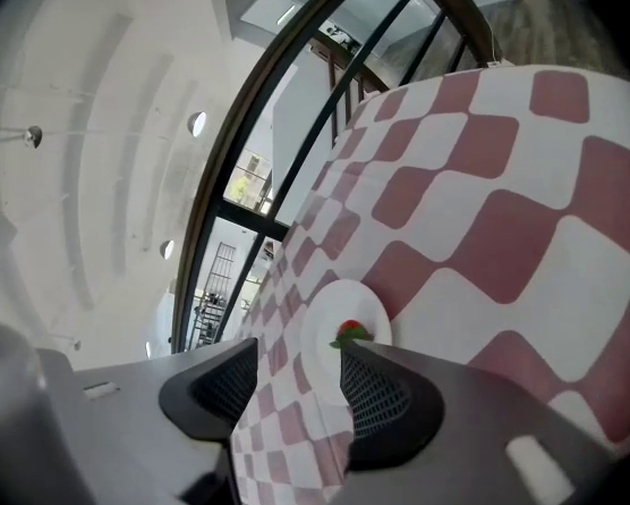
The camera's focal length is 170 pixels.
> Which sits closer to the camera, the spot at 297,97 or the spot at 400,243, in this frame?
The spot at 400,243.
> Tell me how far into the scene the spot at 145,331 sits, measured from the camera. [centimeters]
299.6 cm.
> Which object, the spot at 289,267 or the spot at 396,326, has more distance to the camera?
The spot at 289,267.
